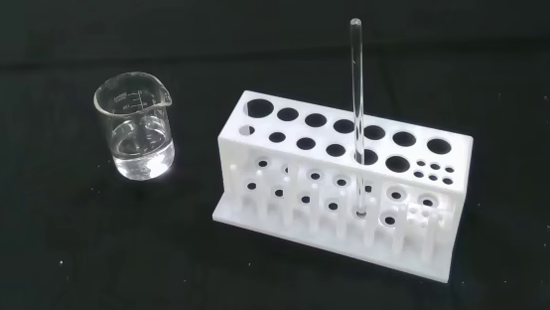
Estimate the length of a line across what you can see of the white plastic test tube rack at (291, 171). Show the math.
Physical size ≈ 22.6 cm
Edge pixels: (220, 159), (461, 210)
Size in pixels = √((461 - 220)² + (210 - 159)²) = 246 px
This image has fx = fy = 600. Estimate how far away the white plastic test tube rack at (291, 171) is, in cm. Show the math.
Depth = focal length × physical size / size in pixels = 600 × 22.6 / 246 = 55.1 cm
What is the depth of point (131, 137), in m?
0.613
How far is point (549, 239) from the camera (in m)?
0.579
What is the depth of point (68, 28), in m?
0.869
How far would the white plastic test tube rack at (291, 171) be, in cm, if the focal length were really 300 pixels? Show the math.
Depth = focal length × physical size / size in pixels = 300 × 22.6 / 246 = 27.6 cm
